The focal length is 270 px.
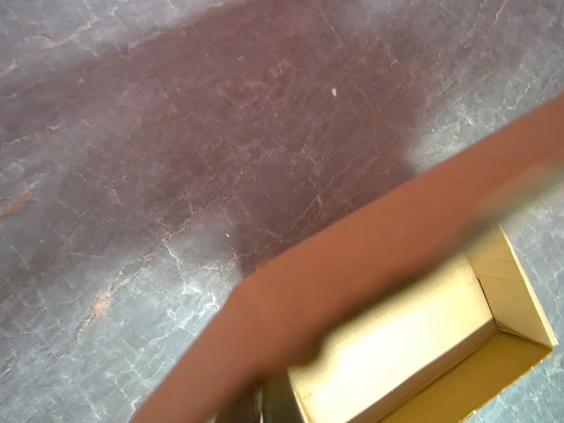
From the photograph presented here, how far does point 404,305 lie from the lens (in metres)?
0.250

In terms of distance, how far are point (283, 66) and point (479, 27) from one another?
0.250m

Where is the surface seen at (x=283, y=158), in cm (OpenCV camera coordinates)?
(0.1, -4.6, 25.0)

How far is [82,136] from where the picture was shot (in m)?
0.211

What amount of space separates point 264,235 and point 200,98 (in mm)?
132

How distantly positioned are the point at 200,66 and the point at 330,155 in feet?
0.483

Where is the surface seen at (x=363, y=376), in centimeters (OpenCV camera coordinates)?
(6.6, 12.8, 23.4)

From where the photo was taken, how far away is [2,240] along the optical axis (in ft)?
0.616

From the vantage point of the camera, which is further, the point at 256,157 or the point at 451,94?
the point at 451,94

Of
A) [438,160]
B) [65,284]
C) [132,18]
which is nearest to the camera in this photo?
[65,284]

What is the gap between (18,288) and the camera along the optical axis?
18.7cm

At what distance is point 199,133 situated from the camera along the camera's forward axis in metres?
0.235

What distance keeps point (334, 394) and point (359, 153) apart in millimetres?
199

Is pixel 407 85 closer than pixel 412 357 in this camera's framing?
No

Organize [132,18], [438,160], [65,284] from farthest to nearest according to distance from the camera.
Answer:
[438,160] > [132,18] > [65,284]

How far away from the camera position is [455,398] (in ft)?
0.751

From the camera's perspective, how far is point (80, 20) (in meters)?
0.222

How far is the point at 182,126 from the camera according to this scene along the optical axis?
23.2 centimetres

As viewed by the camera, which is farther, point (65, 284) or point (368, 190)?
point (368, 190)

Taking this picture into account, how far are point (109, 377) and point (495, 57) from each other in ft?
1.607

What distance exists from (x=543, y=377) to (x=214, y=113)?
387mm

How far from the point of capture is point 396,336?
0.245 meters

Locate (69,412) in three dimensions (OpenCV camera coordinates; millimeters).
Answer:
(-154, 135, 185)
